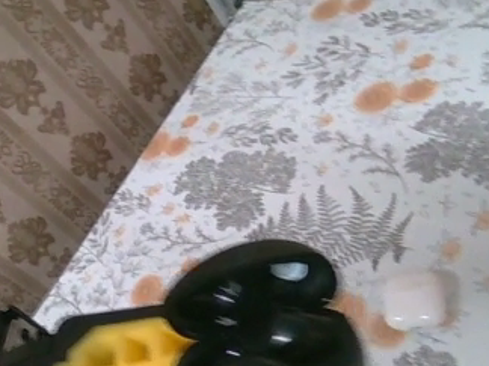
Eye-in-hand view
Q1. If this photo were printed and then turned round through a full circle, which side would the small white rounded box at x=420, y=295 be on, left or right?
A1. right

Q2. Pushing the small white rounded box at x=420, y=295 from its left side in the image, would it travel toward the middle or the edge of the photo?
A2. the edge

